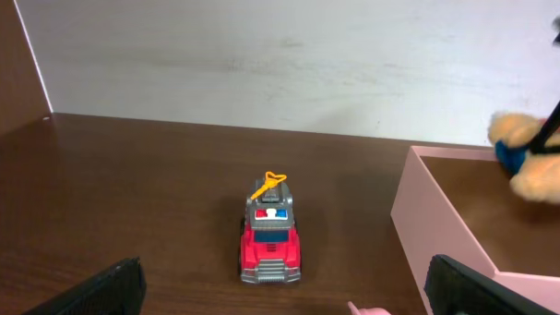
How far is the toy truck near (x=269, y=261) beyond where the jaws currently end, along the gripper axis (millimetres)? Roughly is fine. Reply in plain English.
Answer: Something like 140 mm.
Looking down from my wrist, is the toy truck near (x=269, y=261) off to my left?
Answer: yes
